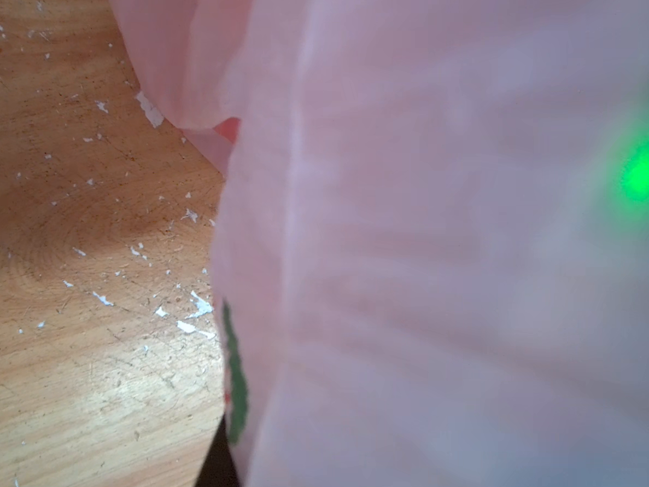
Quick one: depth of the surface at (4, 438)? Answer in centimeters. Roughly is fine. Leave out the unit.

17

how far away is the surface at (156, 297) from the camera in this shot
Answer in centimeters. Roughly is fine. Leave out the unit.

20

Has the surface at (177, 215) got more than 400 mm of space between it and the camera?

No

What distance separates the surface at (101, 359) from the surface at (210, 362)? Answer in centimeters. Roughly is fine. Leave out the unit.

6

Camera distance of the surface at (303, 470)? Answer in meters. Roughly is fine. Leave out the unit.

0.07

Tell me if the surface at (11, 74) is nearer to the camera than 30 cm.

Yes

